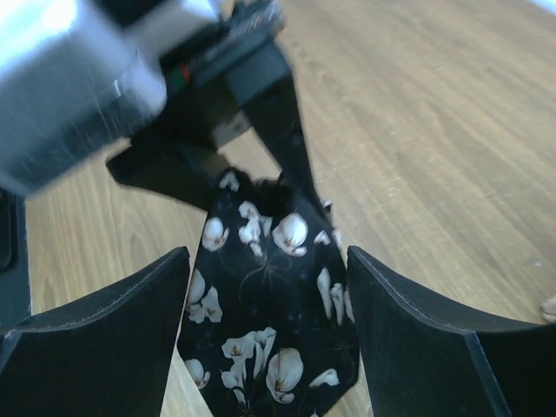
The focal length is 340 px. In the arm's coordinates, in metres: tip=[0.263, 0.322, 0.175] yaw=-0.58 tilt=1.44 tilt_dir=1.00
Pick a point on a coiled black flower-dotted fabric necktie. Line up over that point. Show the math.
Coiled black flower-dotted fabric necktie: pixel (269, 347)
Spot straight below the gripper: (266, 255)
Error right in the picture ≈ 0.000 m
Error up in the picture ≈ -0.037 m
Picture right, in the arm's axes = (cos(yaw), sin(yaw)) = (cos(-0.58), sin(-0.58)) = (0.836, -0.548)
Picture up, in the arm's axes = (-sin(yaw), cos(yaw)) = (0.548, 0.836)
Move = error right × picture right + error up × picture up = 0.000 × (0.836, -0.548) + (-0.037) × (0.548, 0.836) = (-0.020, -0.031) m
Goal = tip + move = (0.263, 0.322) + (-0.020, -0.031) = (0.243, 0.291) m
Distance to move = √((-0.020)² + (-0.031)²) = 0.037 m
Already lined up (within 0.02 m)? 0.037 ≥ 0.02, so no
